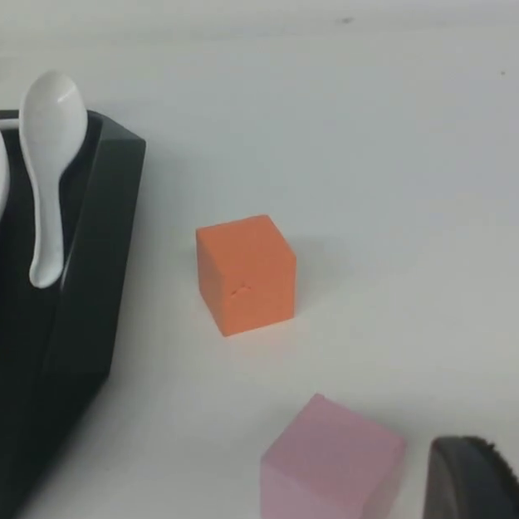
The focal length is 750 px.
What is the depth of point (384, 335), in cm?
31.5
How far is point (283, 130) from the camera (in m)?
0.449
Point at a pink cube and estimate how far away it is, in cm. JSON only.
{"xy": [329, 477], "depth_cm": 22.3}
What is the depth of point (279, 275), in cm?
30.2
